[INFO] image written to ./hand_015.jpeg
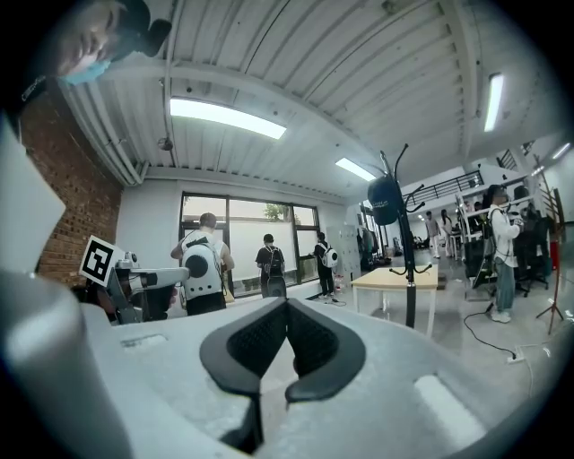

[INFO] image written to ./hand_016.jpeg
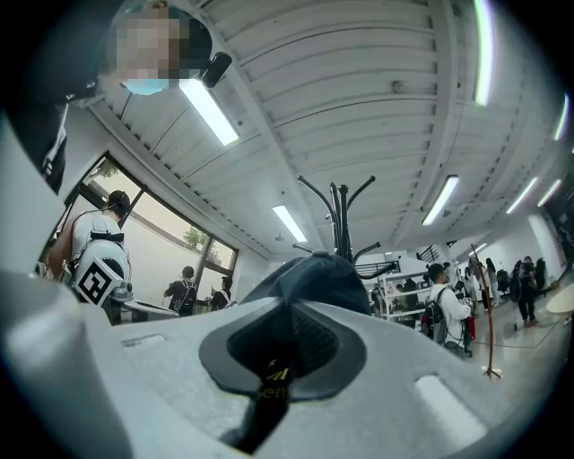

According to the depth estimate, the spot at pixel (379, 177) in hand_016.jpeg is 165 cm from the camera.
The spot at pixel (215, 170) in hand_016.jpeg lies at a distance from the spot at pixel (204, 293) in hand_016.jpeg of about 242 cm.
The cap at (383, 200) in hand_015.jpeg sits 57 cm from the camera.
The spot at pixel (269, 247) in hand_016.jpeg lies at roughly 409 cm from the camera.
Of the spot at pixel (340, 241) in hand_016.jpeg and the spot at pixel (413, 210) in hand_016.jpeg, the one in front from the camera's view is the spot at pixel (340, 241) in hand_016.jpeg.
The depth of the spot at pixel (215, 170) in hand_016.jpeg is 176 cm.
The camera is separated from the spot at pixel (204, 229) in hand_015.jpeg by 112 cm.
